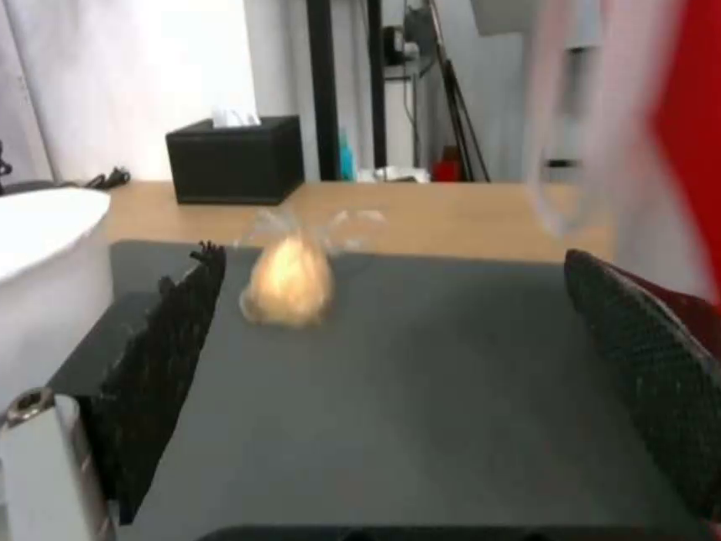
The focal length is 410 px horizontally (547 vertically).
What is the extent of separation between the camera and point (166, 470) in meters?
0.277

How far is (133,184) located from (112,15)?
0.248 m

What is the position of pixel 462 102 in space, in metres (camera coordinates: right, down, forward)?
(0.633, -0.784, 2.502)

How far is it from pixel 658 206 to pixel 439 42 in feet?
7.965

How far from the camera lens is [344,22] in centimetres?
106.7

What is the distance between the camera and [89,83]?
0.850 meters

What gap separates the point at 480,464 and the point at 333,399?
11.2 cm

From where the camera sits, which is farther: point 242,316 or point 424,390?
point 242,316

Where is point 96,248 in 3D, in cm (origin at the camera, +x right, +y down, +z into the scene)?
(-23.5, -1.5, 36.2)

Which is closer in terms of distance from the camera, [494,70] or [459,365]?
[459,365]

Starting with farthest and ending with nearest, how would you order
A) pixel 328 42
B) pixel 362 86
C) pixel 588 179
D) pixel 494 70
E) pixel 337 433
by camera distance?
pixel 494 70 → pixel 362 86 → pixel 328 42 → pixel 337 433 → pixel 588 179

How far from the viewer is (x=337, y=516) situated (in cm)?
23.7

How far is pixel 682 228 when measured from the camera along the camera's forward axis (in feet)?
0.522

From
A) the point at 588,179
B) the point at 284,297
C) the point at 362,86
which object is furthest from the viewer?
the point at 362,86

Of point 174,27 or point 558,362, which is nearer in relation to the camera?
point 558,362

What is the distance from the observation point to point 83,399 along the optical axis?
71 mm

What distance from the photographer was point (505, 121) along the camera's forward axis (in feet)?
8.287

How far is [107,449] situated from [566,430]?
269mm

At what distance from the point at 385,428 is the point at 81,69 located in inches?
35.91

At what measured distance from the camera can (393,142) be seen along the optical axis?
5.926ft

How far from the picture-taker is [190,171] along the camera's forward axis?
0.694 m

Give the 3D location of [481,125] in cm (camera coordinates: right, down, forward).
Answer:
(77.2, -69.7, 258.4)

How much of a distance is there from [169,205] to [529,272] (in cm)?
60.3
